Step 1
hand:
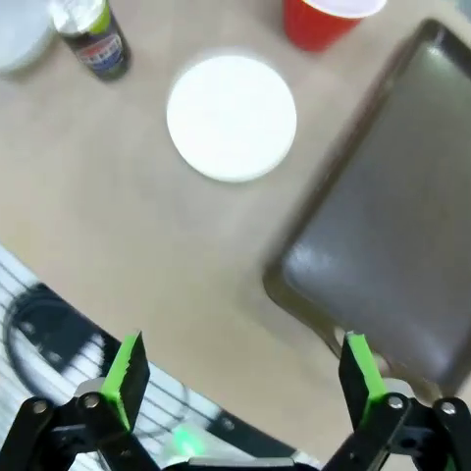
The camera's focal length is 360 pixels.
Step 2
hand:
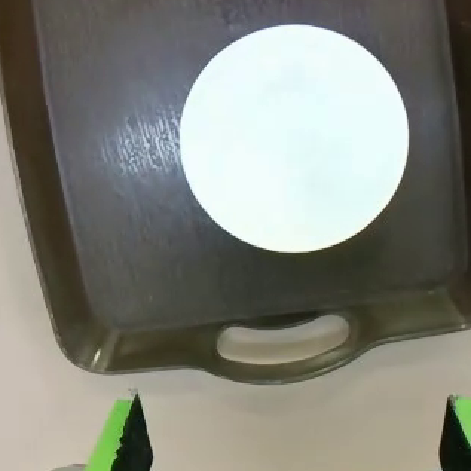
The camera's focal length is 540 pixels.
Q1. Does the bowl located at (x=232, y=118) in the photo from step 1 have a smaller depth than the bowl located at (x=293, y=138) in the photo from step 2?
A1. no

